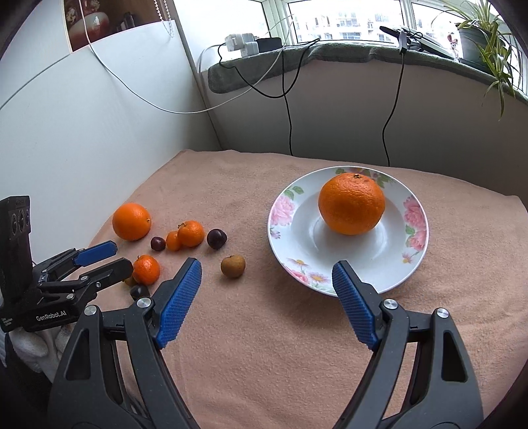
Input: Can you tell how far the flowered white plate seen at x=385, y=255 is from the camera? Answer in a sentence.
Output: That's 0.181m.
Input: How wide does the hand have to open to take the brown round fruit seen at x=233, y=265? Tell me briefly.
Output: 0.028m
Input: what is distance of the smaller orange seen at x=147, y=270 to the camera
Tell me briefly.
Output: 0.218m, roughly.
